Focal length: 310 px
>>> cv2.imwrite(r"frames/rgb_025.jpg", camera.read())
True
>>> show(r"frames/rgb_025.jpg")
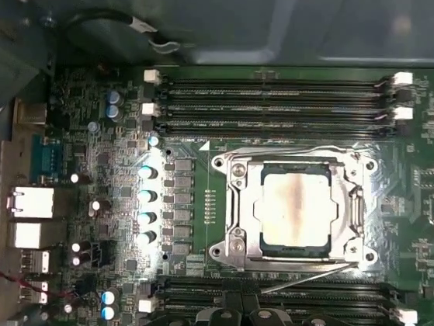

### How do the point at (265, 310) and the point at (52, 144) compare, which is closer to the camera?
It's the point at (265, 310).

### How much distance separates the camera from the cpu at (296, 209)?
184 millimetres.

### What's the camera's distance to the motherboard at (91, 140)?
Roughly 204 millimetres from the viewpoint.

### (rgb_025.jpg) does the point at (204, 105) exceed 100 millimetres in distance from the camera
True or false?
True

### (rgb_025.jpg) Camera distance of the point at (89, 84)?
208 millimetres from the camera.

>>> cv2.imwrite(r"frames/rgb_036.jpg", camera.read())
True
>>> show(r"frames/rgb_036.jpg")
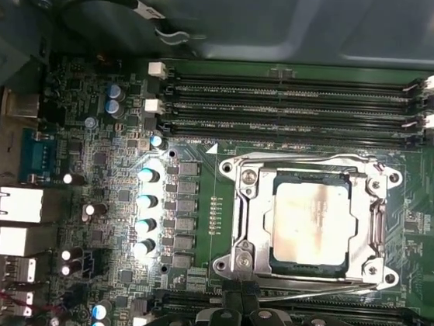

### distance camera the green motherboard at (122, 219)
I'd say 180 millimetres.

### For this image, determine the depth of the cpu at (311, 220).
Close to 165 millimetres.

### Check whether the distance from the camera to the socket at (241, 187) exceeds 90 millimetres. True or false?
True

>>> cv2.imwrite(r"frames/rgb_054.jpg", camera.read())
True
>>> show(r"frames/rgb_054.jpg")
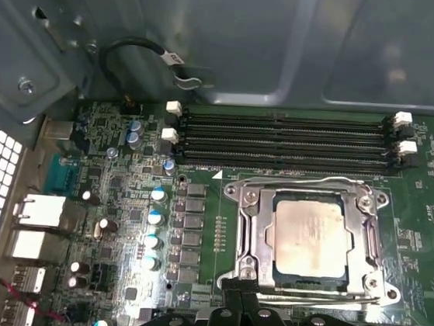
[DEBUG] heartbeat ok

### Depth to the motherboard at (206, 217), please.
Around 192 millimetres.

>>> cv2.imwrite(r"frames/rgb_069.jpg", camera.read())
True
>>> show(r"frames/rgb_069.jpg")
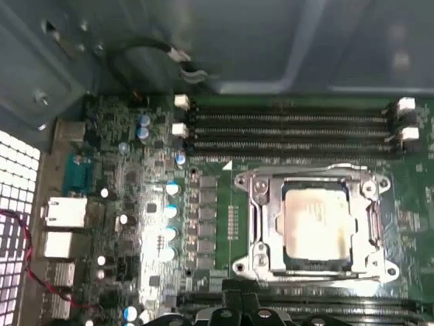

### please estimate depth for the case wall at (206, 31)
It's about 169 millimetres away.

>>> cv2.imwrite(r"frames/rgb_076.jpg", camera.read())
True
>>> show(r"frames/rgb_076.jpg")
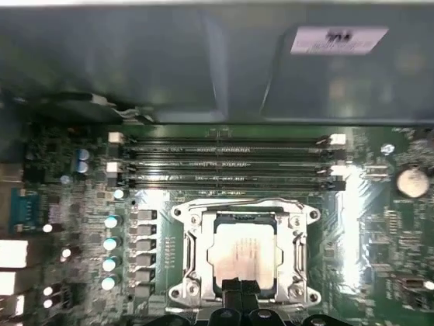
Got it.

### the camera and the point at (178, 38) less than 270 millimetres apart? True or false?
True

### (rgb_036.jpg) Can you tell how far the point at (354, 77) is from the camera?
Depth: 178 millimetres.

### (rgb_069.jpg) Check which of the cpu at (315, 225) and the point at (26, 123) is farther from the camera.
The cpu at (315, 225) is the farther one.

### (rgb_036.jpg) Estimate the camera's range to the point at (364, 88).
The camera is 176 millimetres from the point at (364, 88).

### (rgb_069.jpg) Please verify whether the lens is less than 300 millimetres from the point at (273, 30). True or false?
True

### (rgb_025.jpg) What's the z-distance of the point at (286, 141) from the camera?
It's about 195 millimetres away.

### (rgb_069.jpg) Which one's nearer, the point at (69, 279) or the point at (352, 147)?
It's the point at (69, 279).

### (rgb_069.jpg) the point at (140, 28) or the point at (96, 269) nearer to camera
I'd say the point at (140, 28).

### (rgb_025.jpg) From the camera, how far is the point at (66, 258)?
Approximately 196 millimetres.

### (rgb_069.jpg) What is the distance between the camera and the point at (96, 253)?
About 200 millimetres.

